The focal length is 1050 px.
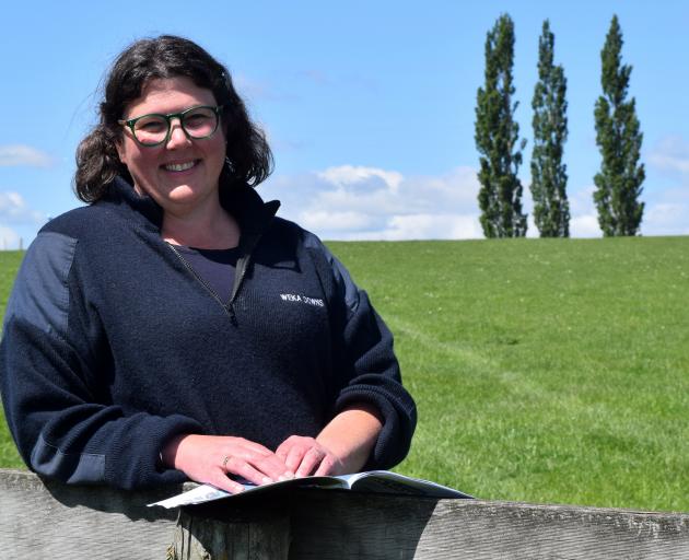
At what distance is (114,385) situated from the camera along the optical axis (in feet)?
8.13

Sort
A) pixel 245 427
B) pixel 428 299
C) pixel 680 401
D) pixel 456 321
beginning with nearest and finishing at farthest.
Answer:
pixel 245 427
pixel 680 401
pixel 456 321
pixel 428 299

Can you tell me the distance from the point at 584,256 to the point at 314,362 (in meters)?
27.4

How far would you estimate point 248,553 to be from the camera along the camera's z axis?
1.95 m

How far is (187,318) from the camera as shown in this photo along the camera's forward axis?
8.11ft

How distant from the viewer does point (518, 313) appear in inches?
709

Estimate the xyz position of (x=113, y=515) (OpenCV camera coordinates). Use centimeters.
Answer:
(-48, 49, 217)

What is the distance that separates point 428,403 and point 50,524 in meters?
8.19

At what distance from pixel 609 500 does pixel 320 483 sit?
16.9ft

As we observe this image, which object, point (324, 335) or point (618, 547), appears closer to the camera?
point (618, 547)

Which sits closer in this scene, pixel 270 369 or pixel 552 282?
pixel 270 369

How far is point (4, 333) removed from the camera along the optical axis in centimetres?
241

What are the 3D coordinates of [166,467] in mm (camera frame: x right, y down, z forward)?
(-381, 402, 2256)

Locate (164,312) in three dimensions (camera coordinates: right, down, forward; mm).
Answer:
(-422, 76, 2469)

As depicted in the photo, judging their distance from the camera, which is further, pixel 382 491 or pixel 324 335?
pixel 324 335

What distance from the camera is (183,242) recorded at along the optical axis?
269 cm

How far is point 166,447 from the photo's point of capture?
227 centimetres

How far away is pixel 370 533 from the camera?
2055 millimetres

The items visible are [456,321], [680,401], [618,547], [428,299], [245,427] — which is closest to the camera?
[618,547]

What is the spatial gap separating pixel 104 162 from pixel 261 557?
1301 millimetres

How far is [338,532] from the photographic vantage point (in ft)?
6.79

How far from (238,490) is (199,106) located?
3.57ft

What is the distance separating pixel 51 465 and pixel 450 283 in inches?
831
